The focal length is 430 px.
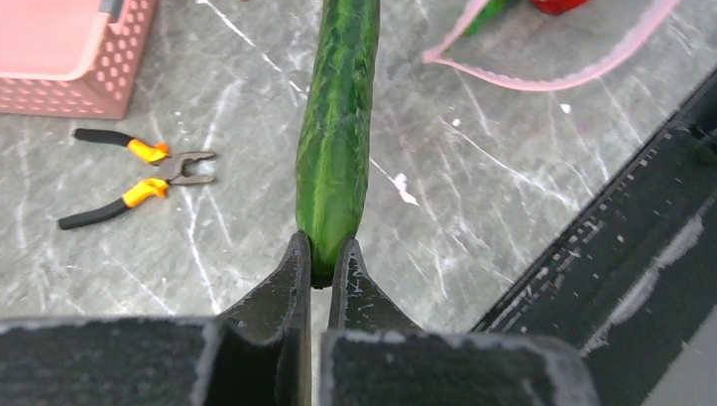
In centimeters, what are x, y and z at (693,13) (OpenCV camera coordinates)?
(34.6, -19.6, 44.1)

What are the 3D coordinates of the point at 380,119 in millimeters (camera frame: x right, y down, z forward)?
(20, -78, 402)

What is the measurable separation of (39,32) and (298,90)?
279 millimetres

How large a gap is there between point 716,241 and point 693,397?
130 millimetres

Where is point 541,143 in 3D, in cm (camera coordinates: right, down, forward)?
(16.9, -5.5, 39.7)

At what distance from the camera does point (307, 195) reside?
0.148m

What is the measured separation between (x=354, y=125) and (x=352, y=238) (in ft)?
0.157

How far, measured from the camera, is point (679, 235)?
0.369 metres

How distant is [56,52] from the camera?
41.9 centimetres

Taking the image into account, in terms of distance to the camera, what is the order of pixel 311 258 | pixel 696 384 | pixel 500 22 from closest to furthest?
pixel 311 258, pixel 696 384, pixel 500 22

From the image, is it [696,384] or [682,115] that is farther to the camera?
[682,115]

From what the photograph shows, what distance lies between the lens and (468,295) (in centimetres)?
35.7

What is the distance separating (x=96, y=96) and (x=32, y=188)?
4.37 inches

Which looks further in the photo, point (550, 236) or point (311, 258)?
point (550, 236)

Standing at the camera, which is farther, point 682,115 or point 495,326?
point 682,115

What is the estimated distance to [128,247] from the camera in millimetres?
364

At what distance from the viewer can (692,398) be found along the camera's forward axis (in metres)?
0.331

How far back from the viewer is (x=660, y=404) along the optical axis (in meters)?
0.330

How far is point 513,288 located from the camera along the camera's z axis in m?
0.358

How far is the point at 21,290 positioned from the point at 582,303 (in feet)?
1.534

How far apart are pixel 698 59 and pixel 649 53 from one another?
48 millimetres

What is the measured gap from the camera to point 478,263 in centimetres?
36.4

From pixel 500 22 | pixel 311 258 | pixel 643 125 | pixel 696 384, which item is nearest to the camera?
pixel 311 258
